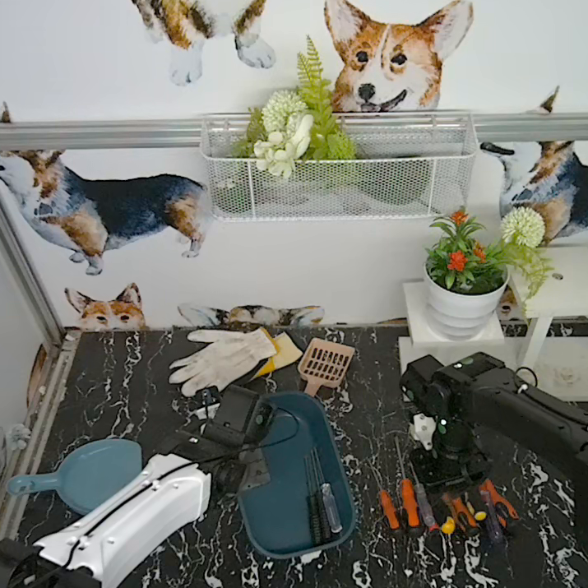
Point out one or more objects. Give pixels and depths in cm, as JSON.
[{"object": "white work glove", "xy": [230, 352], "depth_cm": 117.6}, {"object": "yellow sponge", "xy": [284, 349], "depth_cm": 119.2}, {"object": "white pot red flowers", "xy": [465, 278], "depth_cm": 88.9}, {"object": "brown litter scoop", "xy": [328, 364], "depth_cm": 118.2}]
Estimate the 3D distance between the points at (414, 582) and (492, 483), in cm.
20.8
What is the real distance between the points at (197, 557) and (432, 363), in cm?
46.0
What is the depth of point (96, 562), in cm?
47.4
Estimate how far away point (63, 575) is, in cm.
46.6
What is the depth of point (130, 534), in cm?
52.0
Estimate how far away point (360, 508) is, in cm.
98.5
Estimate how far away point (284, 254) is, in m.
1.141
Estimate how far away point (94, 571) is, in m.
0.468
